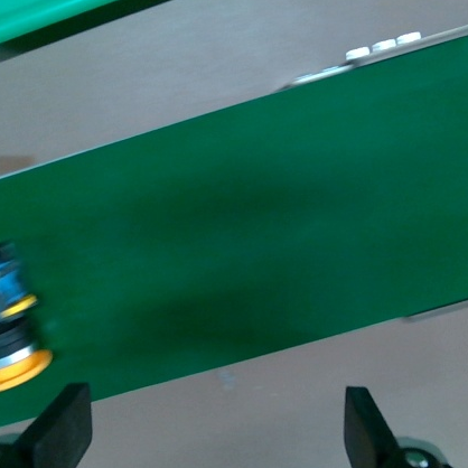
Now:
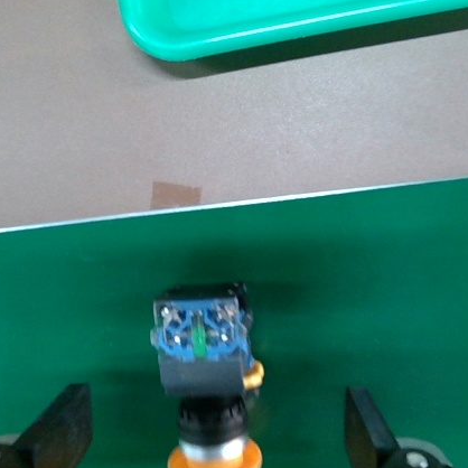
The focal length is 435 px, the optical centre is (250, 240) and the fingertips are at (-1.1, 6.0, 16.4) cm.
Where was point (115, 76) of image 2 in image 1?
out of view
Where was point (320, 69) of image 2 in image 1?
[107, 37]
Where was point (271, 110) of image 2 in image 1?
[76, 78]
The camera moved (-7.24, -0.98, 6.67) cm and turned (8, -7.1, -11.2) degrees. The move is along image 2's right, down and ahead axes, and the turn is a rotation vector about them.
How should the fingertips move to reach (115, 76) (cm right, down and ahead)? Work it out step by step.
Match in image 1: out of view, so can't triangulate
Depth by eye ≈ 25.0 cm
Right of the camera = (x - centre x) × depth / focal length = (115 - 250) × 25.0 / 435 = -7.8 cm
Down from the camera = (y - centre y) × depth / focal length = (76 - 240) × 25.0 / 435 = -9.4 cm
From the fingertips = (right, down, depth) - fingertips = (-7.8, -9.4, 25.0) - (-1.1, 6.0, 16.4) = (-6.7, -15.4, 8.6) cm
Between the fingers? no
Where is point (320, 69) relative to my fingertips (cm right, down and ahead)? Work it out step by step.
Match in image 1: (107, 37)
Lens distortion: small
With the camera's turn undone = (107, 37) rotated by (-8, 7.1, 11.2) degrees = (203, 94)
Parallax in x = 203 - 320 = -117 px
Pixels from centre = 203 - 250 = -47 px
Depth = (focal length × move right - pixels from centre × move ahead) / parallax = (435 × (-7.24) - (-47) × 6.67) / (-117) = (-3149.4 - (-313.49)) / (-117) = -2835.91 / (-117) = 24.2 cm
Right of the camera = (x - centre x) × depth / focal length = (320 - 250) × 24.2 / 435 = 3.9 cm
Down from the camera = (y - centre y) × depth / focal length = (69 - 240) × 24.2 / 435 = -9.5 cm
From the fingertips = (right, down, depth) - fingertips = (3.9, -9.5, 24.2) - (-1.1, 6.0, 16.4) = (5.0, -15.5, 7.8) cm
Between the fingers? no
